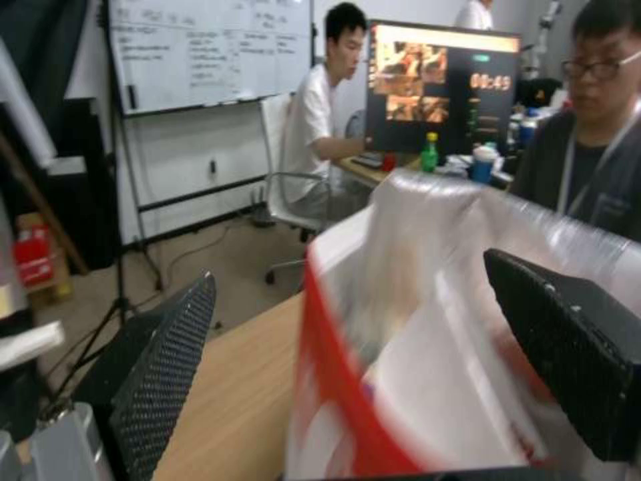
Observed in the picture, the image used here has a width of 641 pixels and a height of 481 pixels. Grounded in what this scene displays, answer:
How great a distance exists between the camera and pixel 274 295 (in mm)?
2004

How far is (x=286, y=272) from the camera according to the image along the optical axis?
214.1 centimetres

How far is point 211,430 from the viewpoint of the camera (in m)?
0.506

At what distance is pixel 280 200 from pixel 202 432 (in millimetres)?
1348

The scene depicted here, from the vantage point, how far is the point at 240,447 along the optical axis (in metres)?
0.489

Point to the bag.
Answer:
[414, 374]

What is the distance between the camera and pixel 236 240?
230.5 cm

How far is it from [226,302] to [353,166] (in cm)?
98.9

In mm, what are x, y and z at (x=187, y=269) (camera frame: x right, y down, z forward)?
(-863, 136, 2103)

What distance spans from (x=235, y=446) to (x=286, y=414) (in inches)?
3.25

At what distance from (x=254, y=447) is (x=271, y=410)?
49 millimetres

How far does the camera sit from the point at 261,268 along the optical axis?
2.143m

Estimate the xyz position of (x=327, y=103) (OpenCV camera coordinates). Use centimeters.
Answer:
(3.2, -51.2, 162.1)

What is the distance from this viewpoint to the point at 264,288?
2.035 meters

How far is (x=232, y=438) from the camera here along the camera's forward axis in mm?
496

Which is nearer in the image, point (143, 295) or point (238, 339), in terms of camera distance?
point (238, 339)
